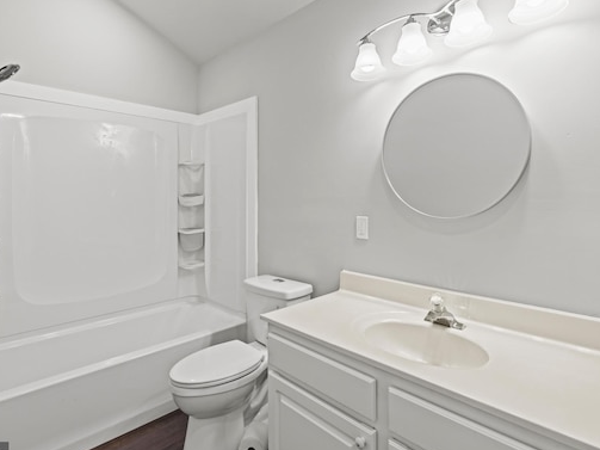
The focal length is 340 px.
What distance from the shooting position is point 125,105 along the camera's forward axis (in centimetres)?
251

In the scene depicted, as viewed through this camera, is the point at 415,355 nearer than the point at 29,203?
Yes

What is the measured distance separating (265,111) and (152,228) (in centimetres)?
128

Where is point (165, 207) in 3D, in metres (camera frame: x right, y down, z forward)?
(-1.07, -0.15, 2.76)

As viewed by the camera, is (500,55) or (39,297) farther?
(39,297)

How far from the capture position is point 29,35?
6.96ft

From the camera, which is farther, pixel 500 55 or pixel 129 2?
pixel 129 2

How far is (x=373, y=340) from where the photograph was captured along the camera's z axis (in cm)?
133

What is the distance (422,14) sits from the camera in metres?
1.36

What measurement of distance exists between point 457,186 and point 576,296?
547 millimetres

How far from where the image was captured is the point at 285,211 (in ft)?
7.12

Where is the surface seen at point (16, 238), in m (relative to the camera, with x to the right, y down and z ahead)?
(-1.72, 0.08, 2.12)

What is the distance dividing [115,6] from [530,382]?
3.17m

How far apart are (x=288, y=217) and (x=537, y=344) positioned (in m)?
1.41

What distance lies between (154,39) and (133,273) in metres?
1.80

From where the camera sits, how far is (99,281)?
2.45 meters

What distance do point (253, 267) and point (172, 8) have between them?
189 centimetres

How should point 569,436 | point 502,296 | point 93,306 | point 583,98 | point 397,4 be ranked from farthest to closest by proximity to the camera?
point 93,306 → point 397,4 → point 502,296 → point 583,98 → point 569,436

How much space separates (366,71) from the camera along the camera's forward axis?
5.18 ft

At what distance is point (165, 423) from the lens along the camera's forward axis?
207cm

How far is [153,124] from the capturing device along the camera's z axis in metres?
2.66

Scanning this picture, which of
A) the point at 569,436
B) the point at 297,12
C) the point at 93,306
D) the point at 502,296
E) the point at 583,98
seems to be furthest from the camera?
the point at 93,306

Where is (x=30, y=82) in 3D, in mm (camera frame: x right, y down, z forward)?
(-1663, -880, 2132)
